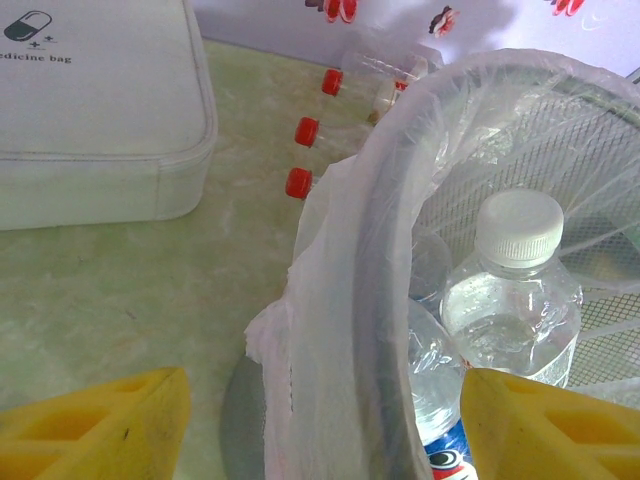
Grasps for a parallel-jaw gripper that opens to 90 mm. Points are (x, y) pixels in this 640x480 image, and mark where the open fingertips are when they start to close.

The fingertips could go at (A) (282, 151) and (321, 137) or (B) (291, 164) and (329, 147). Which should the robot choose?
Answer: A

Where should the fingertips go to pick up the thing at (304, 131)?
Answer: [[282, 137], [317, 148]]

